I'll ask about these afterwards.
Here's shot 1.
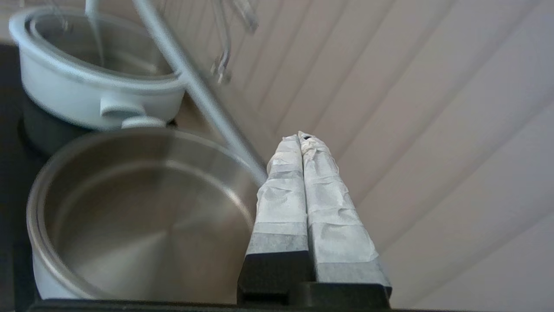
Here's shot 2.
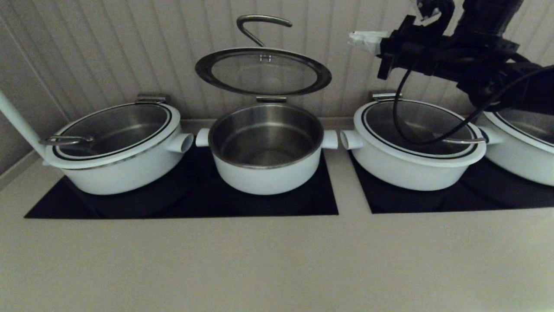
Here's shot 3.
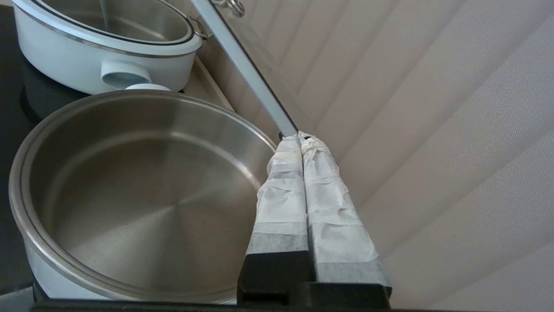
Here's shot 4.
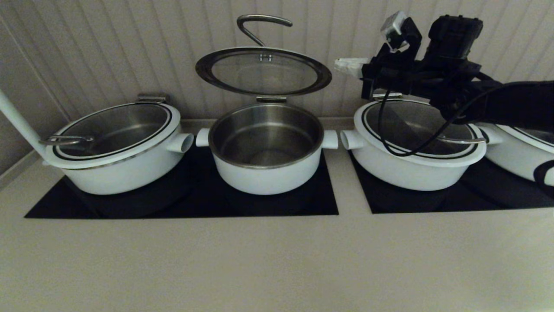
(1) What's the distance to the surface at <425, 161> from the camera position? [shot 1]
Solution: 37.2 centimetres.
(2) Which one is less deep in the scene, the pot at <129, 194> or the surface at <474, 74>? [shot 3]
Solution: The surface at <474, 74>.
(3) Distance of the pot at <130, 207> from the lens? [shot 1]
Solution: 44.5 centimetres.
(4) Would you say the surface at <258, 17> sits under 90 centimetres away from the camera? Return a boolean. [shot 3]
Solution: True
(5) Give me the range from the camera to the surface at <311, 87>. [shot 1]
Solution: 51.0 centimetres.
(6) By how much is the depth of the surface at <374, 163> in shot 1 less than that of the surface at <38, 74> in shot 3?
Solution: 7.9 centimetres.
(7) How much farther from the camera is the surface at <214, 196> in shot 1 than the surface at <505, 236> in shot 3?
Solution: 22.6 centimetres.
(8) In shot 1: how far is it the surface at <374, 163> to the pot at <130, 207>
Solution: 39.1 centimetres.
